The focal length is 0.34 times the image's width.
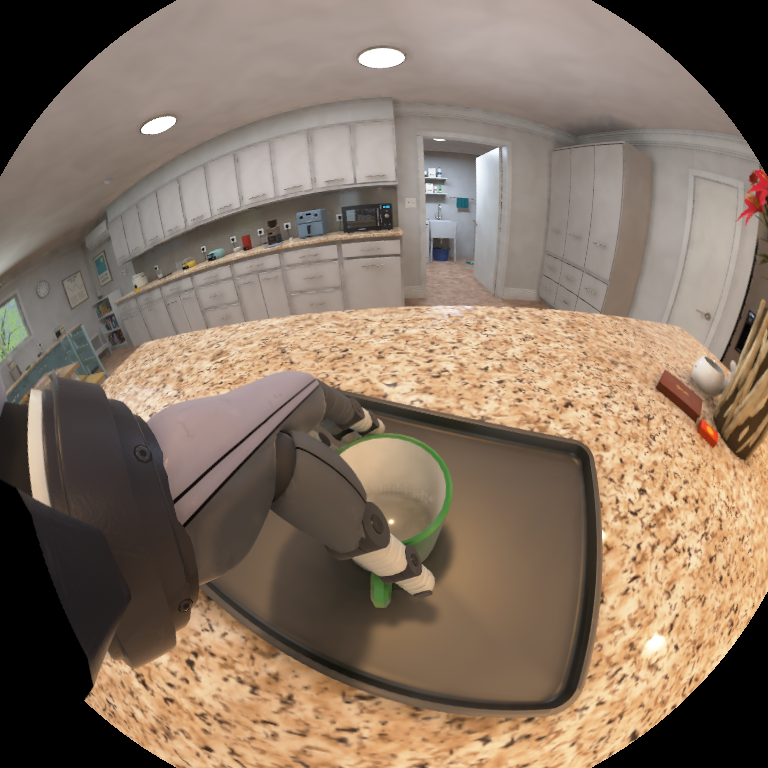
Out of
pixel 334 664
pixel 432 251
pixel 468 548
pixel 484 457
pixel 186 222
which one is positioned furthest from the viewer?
pixel 432 251

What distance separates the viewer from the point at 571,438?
268mm

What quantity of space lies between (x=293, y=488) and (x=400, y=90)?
3.01 m

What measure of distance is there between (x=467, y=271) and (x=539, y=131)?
9.178 feet

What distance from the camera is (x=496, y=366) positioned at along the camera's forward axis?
396 millimetres

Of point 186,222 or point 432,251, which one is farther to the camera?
point 432,251

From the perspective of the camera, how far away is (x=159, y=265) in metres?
2.64

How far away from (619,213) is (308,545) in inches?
113.79

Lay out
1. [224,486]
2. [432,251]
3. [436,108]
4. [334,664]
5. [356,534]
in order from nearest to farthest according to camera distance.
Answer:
[224,486]
[356,534]
[334,664]
[436,108]
[432,251]

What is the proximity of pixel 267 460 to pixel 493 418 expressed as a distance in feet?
0.99

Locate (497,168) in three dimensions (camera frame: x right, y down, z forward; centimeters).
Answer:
(138.0, -262.0, 222.7)

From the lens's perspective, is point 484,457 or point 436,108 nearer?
point 484,457

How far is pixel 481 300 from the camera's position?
3090 mm

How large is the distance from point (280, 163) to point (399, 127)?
4.356ft

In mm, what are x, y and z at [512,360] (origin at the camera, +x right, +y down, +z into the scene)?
(217, -40, 407)

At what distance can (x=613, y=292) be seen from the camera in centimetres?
173.8

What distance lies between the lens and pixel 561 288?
2.50 meters

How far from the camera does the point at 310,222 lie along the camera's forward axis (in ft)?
7.44

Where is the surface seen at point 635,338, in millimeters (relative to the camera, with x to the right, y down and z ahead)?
(676, -122, 469)

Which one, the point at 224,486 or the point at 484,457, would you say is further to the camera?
the point at 484,457

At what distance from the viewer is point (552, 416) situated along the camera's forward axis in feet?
0.99

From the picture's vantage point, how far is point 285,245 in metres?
2.18

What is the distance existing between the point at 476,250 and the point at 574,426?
4.21 m
